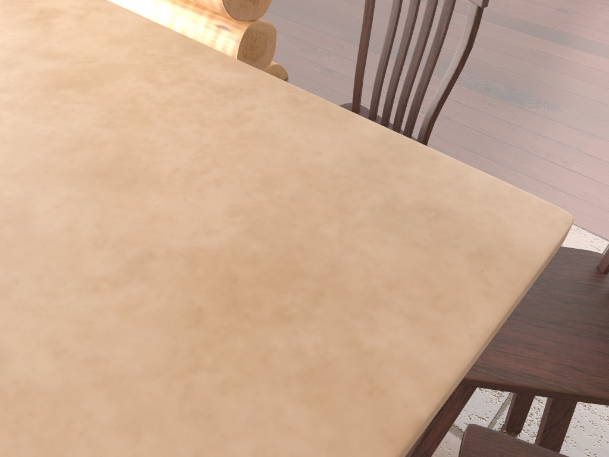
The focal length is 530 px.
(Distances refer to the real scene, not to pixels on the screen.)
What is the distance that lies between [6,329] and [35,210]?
0.21 m

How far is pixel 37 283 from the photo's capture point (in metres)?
0.68

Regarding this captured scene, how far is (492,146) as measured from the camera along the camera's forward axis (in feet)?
9.64

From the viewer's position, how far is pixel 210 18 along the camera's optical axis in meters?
3.16

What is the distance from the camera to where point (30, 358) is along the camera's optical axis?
1.96 ft

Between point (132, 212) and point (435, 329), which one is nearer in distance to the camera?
point (435, 329)

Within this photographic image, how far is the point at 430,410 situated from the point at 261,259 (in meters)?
0.28

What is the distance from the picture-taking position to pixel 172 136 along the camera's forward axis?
898 mm

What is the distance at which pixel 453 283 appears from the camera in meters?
0.67

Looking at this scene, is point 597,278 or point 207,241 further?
point 597,278

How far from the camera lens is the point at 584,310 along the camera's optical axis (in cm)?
112

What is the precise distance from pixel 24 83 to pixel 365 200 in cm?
72

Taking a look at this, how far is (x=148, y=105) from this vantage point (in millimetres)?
969

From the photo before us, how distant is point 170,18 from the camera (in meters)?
3.35

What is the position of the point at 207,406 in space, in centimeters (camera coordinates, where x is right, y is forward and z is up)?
(-10, 56, -19)

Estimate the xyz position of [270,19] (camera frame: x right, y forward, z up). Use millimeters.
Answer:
(-268, 4132, 1638)

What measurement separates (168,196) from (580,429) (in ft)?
5.58

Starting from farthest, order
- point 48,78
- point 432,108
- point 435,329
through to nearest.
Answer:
point 432,108 > point 48,78 > point 435,329

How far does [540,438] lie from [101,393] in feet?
3.61

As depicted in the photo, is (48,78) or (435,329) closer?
(435,329)

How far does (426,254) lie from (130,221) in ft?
1.37

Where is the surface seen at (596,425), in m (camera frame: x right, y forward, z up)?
(1.01, 1.82, -0.68)

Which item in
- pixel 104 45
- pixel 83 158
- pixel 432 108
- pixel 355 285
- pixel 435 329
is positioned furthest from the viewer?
pixel 432 108
